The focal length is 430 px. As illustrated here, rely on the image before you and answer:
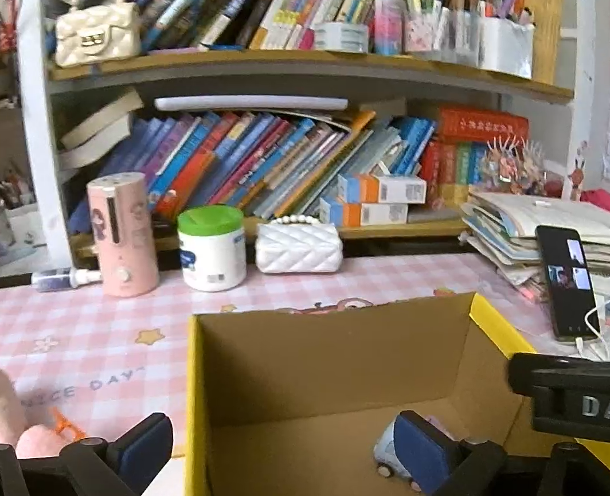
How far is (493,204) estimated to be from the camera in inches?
24.92

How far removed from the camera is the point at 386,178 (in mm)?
732

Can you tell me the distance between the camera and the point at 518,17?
621 mm

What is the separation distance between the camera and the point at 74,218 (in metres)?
0.681

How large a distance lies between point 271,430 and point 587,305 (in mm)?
443

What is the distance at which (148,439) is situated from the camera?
10.9 centimetres

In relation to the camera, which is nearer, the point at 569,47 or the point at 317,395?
the point at 317,395

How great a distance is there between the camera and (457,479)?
2.97 inches

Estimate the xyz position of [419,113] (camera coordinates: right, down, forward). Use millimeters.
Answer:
(230, -275, 816)

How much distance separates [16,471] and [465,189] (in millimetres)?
914

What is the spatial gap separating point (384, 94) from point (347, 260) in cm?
35.1

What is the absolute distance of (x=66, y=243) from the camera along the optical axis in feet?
1.984

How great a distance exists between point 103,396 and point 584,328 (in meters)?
0.584

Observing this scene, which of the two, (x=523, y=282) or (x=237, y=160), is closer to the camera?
(x=523, y=282)

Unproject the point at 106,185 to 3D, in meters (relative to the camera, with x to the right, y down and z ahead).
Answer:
(-0.258, -0.090, 0.521)

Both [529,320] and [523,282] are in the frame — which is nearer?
[529,320]

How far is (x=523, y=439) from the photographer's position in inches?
10.72

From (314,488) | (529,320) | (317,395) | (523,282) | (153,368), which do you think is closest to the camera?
(314,488)

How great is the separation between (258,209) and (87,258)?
0.307 m

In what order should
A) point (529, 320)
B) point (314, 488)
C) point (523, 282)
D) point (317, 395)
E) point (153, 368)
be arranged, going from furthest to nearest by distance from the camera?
point (523, 282)
point (529, 320)
point (153, 368)
point (317, 395)
point (314, 488)

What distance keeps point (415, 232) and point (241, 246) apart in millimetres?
323

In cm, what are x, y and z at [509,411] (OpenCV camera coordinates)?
(16.5, 12.4, 29.5)

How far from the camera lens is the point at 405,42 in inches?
26.15
